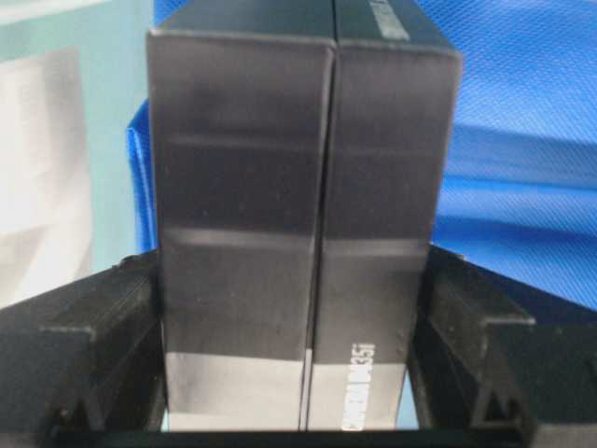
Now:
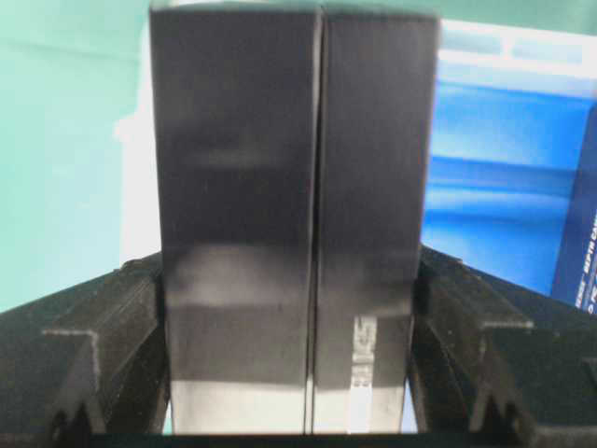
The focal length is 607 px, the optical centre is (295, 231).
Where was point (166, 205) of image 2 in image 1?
moved
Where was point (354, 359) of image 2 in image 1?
moved
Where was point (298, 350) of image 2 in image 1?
moved
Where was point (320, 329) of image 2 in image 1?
moved
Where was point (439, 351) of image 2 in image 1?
on the gripper
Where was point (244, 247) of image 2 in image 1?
moved
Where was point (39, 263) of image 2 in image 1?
out of view
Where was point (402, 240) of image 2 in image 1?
moved
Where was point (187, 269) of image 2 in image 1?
moved
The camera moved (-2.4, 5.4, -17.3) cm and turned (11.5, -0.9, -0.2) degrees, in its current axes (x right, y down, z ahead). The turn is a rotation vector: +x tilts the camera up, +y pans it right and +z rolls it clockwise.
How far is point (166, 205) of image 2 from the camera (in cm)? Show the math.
Same point in image 1: it moved, so can't triangulate
Depth by eye ≈ 11.3 cm
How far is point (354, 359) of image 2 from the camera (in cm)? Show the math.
Same point in image 1: it moved, so can't triangulate
Depth by eye ≈ 13.1 cm
